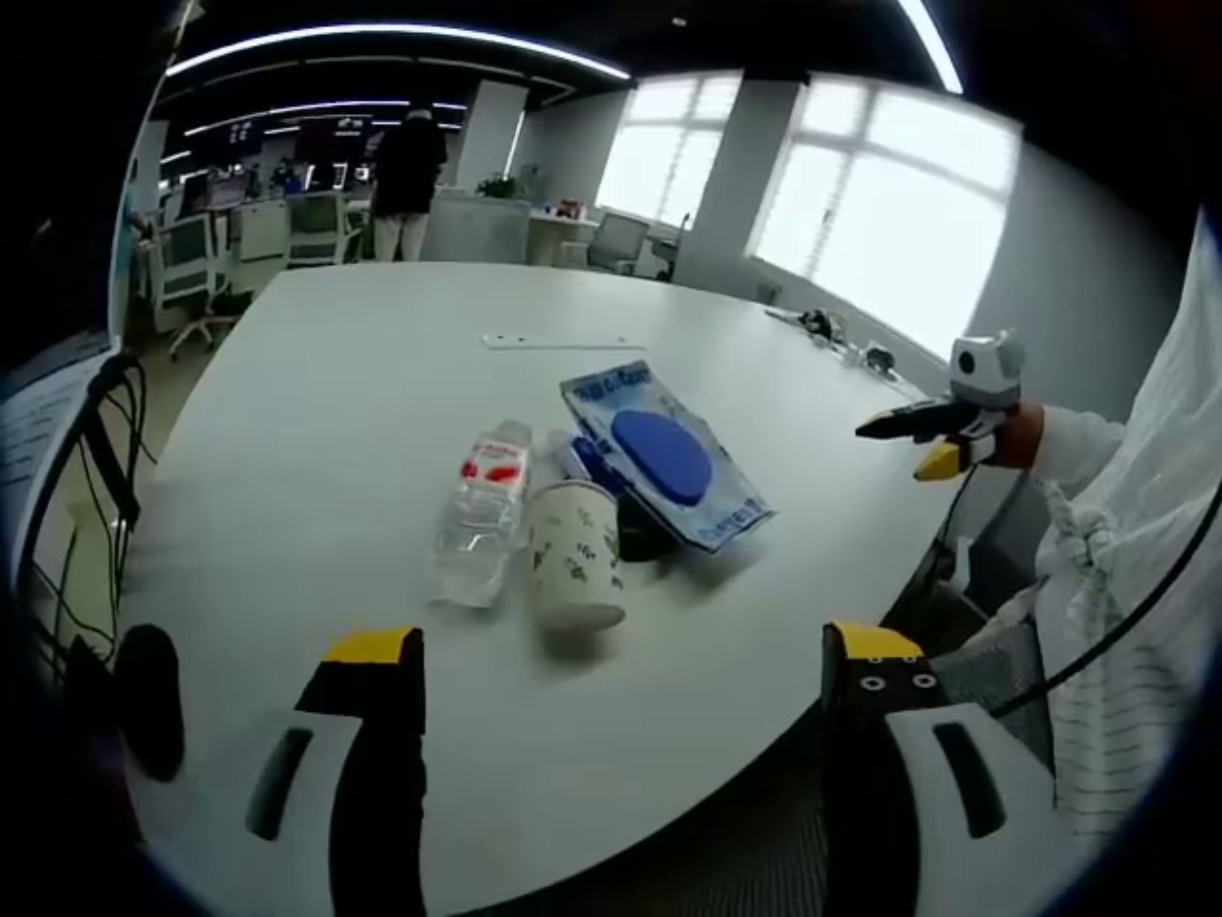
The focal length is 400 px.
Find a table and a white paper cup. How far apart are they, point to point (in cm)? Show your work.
Table: at (344, 383), depth ~ 39.1 cm
White paper cup: at (575, 556), depth ~ 22.6 cm
Gap across the image ~ 33.6 cm
Depth gap = 39.1 - 22.6 = 16.5 cm
Total distance = sqrt(gap across the image**2 + depth gap**2) = sqrt(33.6**2 + 16.5**2) = 37.4 cm
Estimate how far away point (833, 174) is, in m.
2.02
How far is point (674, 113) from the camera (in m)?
2.98
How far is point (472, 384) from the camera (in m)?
0.46
